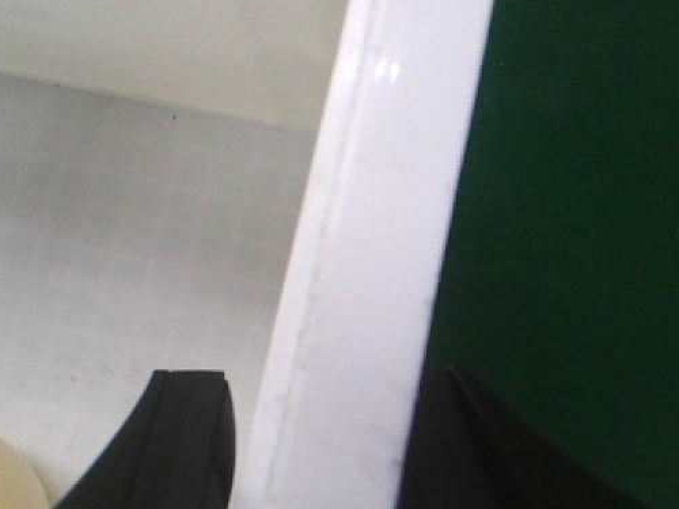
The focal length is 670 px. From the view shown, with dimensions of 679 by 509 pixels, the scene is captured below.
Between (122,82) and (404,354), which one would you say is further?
(122,82)

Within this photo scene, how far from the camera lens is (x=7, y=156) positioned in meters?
0.33

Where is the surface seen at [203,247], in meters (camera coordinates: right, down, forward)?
(-0.064, -0.003, 0.310)

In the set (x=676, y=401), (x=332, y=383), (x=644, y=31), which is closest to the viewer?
(x=332, y=383)

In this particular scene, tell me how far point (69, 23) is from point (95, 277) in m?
0.12

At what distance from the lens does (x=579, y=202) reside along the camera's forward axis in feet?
1.17

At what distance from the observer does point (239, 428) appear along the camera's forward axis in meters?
0.29

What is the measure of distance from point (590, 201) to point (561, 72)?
0.245 feet

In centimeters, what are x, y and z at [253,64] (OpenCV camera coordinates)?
(-3.2, -7.1, 24.8)

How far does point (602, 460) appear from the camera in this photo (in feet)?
1.11

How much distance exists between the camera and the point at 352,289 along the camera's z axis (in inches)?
3.58

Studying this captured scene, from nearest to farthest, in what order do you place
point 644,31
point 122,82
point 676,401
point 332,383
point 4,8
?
1. point 332,383
2. point 4,8
3. point 122,82
4. point 676,401
5. point 644,31

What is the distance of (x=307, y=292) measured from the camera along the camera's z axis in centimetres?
9.1

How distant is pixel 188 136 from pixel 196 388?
0.22 m

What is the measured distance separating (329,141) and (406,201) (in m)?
0.01

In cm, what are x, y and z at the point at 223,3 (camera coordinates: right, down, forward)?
(-3.5, -7.6, 19.9)

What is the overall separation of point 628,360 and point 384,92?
0.29 m

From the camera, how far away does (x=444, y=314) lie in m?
0.35

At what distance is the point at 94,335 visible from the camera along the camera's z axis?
30.6 cm

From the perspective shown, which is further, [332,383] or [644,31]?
[644,31]

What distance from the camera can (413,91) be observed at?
0.10m

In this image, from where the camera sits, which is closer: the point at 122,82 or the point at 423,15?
the point at 423,15
